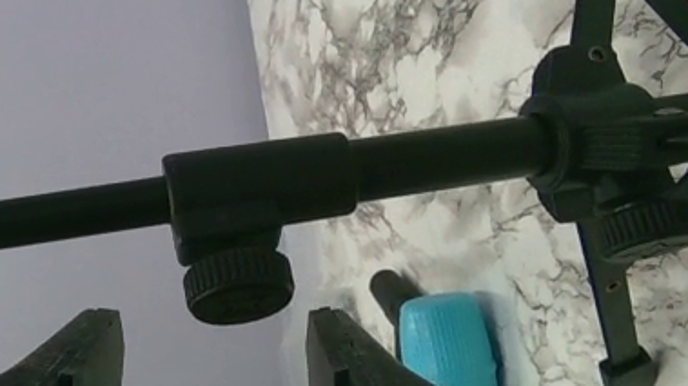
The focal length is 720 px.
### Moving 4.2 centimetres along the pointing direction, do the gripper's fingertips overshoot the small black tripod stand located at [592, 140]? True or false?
true

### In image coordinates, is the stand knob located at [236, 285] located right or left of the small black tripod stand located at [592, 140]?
left

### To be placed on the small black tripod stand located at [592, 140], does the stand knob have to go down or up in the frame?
up

